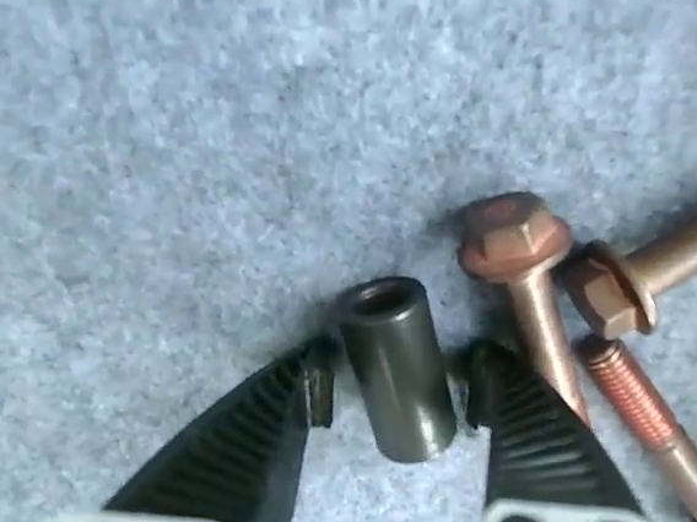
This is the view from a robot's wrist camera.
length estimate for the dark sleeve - 4.2 centimetres
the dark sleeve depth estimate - 11.9 centimetres
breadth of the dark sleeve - 1.9 centimetres
